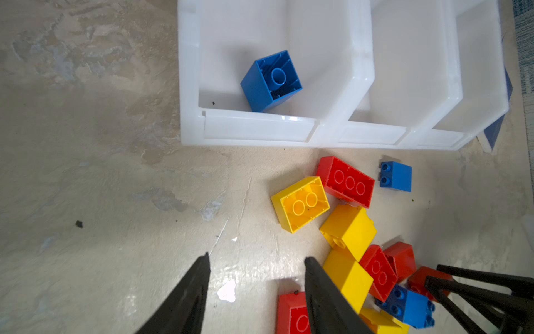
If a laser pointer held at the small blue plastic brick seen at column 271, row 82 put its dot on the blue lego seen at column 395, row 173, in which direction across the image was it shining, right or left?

Right.

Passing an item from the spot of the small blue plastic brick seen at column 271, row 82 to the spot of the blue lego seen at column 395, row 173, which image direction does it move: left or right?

Right.

